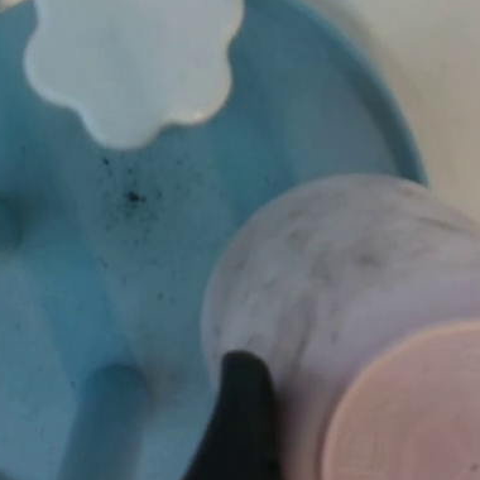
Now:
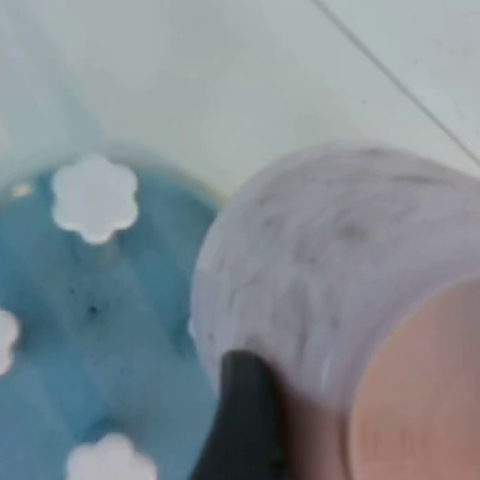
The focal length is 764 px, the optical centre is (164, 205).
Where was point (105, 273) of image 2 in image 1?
[161, 142]
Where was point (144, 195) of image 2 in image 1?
[250, 20]
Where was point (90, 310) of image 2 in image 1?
[128, 197]
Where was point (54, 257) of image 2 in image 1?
hidden
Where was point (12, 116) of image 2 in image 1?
out of view
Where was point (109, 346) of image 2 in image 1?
[148, 258]
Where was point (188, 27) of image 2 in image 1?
out of view
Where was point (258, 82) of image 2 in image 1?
out of view
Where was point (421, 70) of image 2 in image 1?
out of view
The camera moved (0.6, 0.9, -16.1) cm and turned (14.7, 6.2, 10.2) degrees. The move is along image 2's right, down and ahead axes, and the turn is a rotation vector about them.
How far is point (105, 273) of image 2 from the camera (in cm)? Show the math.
Same point in image 1: (161, 142)
Lens distortion: small
Without the rotation = (161, 142) rotated by (-14.7, -6.2, -10.2) degrees = (84, 348)
Shift in y = 348 − 273 = 75 px
Pixels from centre = 348 − 205 = 143 px
Depth = (focal length × move down − pixels from centre × move ahead) / shift = (764 × 0.9 − 143 × (-16.1)) / 75 = (687.6 − (-2302.3)) / 75 = 2989.9 / 75 = 39.9 cm
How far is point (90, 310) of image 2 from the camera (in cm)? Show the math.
Same point in image 1: (128, 197)
Lens distortion: small
Without the rotation = (128, 197) rotated by (-14.7, -6.2, -10.2) degrees = (59, 412)
Shift in y = 412 − 310 = 102 px
Pixels from centre = 412 − 205 = 207 px
Depth = (focal length × move down − pixels from centre × move ahead) / shift = (764 × 0.9 − 207 × (-16.1)) / 102 = (687.6 − (-3332.7)) / 102 = 4020.3 / 102 = 39.4 cm
